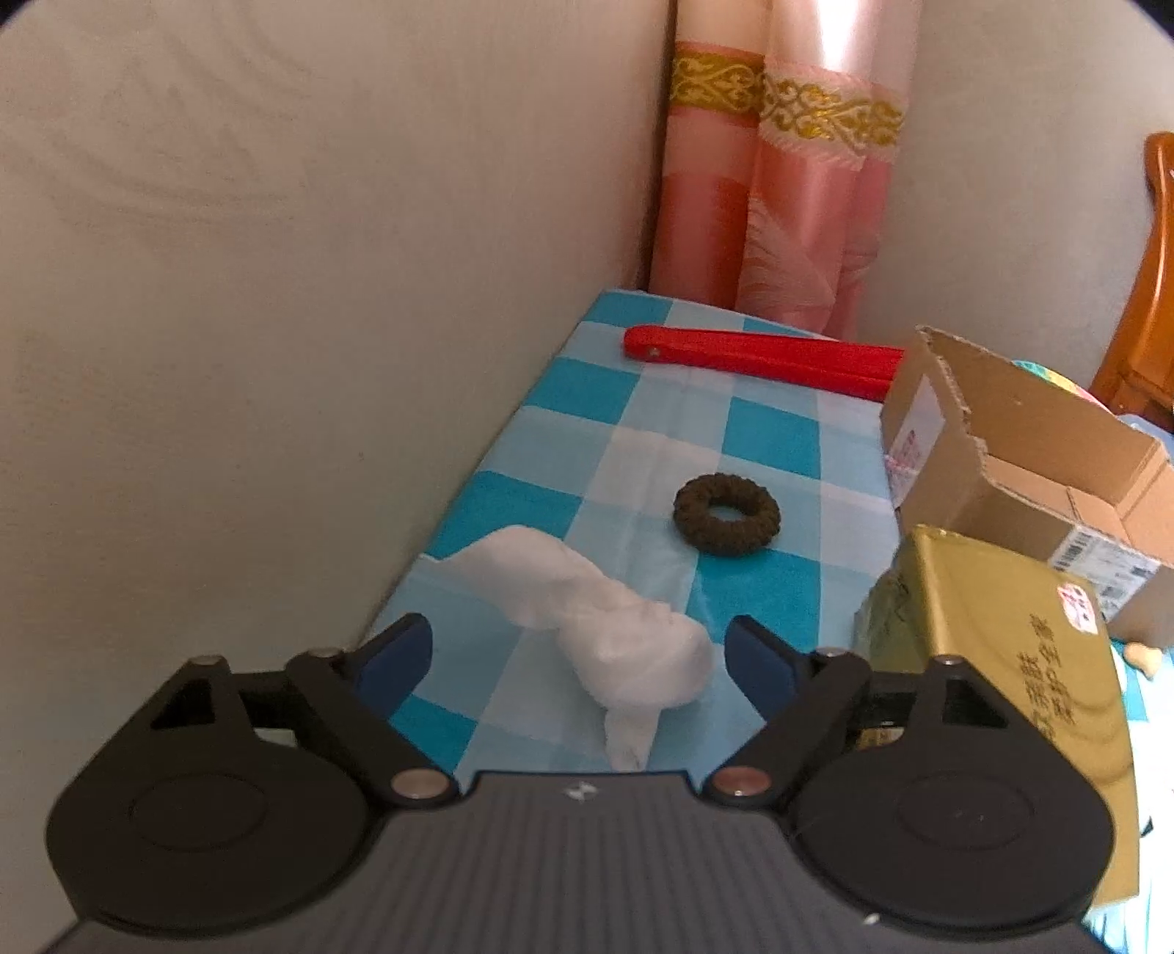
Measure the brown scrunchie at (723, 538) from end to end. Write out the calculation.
Actual size ≈ 4.8 cm
Endpoints: (673, 509), (781, 520)
Size in pixels = √((781 - 673)² + (520 - 509)²) = 109 px
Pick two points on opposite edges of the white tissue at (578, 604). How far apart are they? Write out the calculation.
Actual size ≈ 7.2 cm
Endpoints: (510, 526), (666, 707)
Size in pixels = √((666 - 510)² + (707 - 526)²) = 239 px
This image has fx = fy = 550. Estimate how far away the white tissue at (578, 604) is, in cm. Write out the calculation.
Depth = focal length · actual size / size in pixels = 550 · 7.2 / 239 = 16.6 cm
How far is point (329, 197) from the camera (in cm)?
11.3
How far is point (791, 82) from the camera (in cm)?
31.9
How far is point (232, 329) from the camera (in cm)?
9.9
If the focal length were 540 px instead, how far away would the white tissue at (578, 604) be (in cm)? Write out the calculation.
Depth = focal length · actual size / size in pixels = 540 · 7.2 / 239 = 16.3 cm
